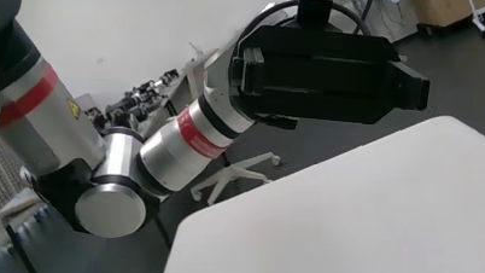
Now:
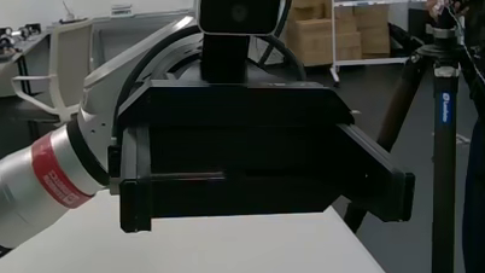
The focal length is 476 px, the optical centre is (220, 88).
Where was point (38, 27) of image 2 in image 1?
[175, 72]
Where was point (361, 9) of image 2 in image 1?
out of view
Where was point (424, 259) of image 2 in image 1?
out of view
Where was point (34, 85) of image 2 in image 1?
hidden
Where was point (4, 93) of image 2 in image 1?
hidden
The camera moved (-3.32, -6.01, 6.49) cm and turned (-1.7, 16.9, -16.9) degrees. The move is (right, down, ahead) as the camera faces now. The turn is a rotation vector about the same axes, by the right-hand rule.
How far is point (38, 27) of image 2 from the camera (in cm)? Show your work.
In image 1: (175, 72)
Lens distortion: small
Without the rotation = (175, 72) rotated by (1.7, -16.9, 16.9) degrees = (36, 21)
Shift in y = 21 - 27 = -6 px, too small to triangulate
Depth: about 466.9 cm
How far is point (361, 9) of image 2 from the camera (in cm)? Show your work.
In image 1: out of view, so can't triangulate
Depth: about 487.3 cm
